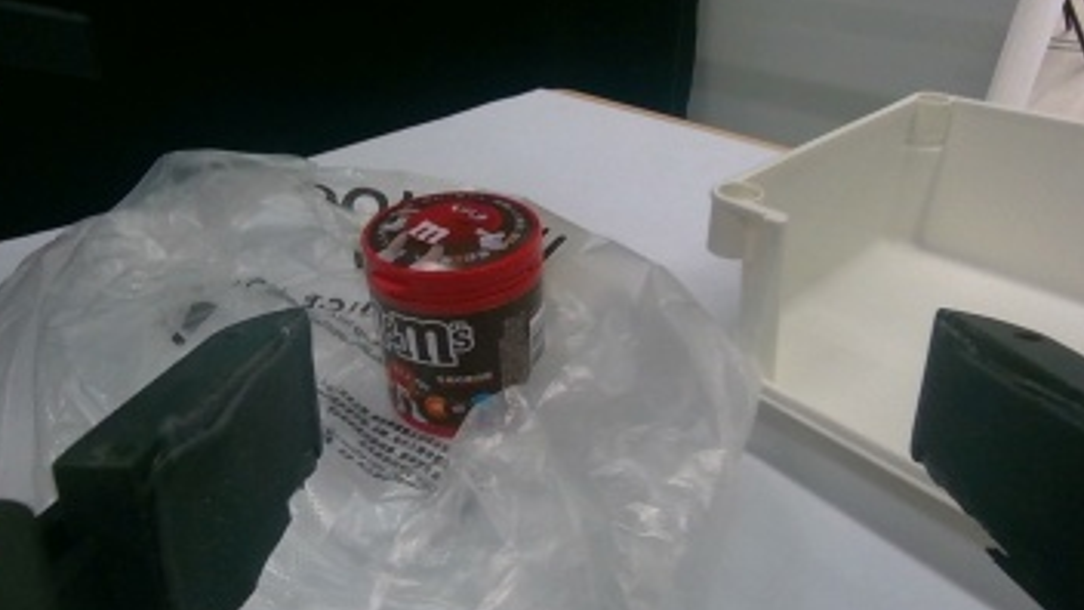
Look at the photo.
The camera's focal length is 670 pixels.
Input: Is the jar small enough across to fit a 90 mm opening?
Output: Yes
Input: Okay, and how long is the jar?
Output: close to 93 mm
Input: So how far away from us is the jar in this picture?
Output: About 224 mm from the camera.
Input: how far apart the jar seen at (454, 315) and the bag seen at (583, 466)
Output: My estimate is 71 mm.
